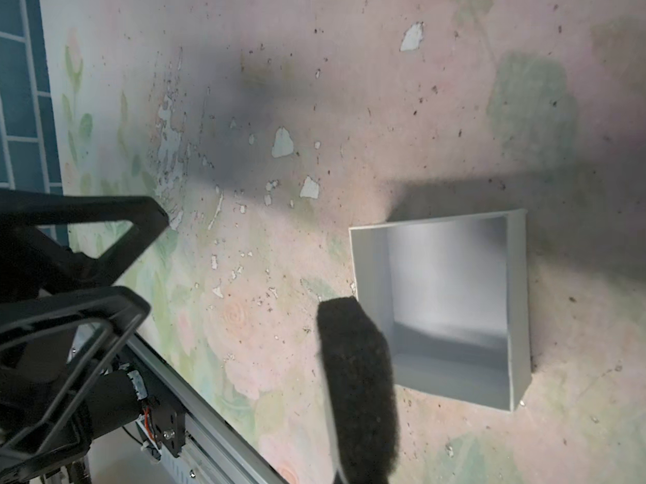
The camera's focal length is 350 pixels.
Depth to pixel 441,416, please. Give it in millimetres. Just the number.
176

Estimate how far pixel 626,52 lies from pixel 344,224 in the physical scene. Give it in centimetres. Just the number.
13.9

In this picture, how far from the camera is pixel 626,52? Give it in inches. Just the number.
4.6

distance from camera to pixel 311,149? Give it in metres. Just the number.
0.218

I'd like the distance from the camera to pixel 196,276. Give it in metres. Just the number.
0.333

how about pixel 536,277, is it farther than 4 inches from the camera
Yep.

